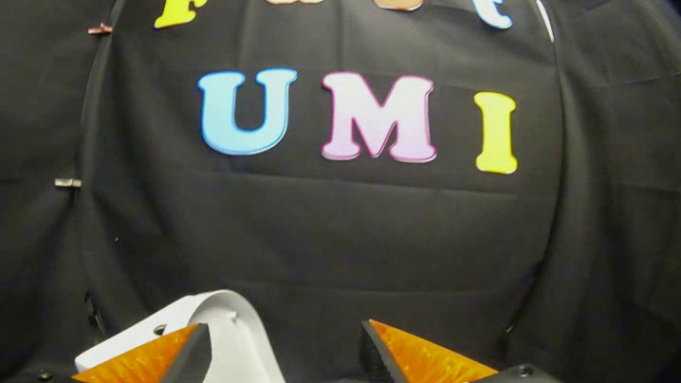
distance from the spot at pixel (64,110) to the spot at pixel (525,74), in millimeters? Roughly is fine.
About 1727 millimetres.
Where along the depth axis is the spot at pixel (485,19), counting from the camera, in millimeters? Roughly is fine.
Close to 954 millimetres.
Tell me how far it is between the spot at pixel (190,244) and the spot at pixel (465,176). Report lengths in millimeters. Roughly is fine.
About 907 millimetres.
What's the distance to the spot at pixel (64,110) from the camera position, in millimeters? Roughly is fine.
That's 770 millimetres.
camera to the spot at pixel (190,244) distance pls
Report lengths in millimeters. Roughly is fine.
Maybe 901 millimetres.
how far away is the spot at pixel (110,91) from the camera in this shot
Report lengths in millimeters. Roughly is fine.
910 millimetres from the camera.
